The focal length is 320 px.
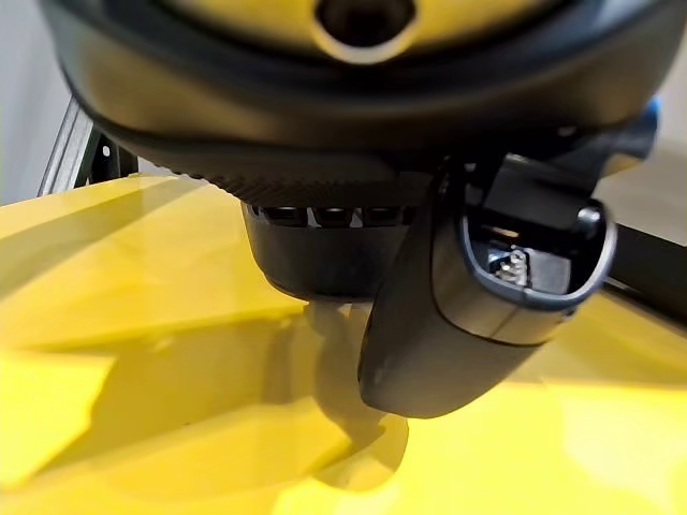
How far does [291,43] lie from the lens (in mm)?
40

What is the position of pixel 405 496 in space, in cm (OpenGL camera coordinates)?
(1.2, -5.9, -8.5)

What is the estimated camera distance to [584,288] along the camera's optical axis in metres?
0.048

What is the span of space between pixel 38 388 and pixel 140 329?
3.3 cm

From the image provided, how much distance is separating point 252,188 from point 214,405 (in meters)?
0.070

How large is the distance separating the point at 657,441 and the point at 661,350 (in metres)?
0.087

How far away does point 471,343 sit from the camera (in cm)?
5.5

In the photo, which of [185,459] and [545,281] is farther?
[185,459]

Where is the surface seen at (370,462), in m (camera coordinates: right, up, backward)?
(0.003, -0.054, -0.092)

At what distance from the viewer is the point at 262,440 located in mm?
93

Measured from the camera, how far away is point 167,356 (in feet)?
0.375

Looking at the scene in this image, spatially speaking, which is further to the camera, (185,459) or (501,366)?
(185,459)

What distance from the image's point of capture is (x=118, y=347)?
0.377 ft

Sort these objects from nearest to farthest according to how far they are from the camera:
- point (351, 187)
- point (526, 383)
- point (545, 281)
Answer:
point (545, 281), point (351, 187), point (526, 383)

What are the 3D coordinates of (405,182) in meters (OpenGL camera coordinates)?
(0.010, 0.019, -0.069)

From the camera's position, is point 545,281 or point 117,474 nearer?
point 545,281

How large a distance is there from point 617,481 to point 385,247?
0.103 metres

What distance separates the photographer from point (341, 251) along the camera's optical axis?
0.091 metres

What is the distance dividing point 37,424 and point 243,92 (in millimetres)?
105

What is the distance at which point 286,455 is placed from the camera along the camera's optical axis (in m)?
0.090

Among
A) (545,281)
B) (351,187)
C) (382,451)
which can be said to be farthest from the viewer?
(382,451)

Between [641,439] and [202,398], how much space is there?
15.4cm

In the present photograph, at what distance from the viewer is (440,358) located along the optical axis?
61 mm
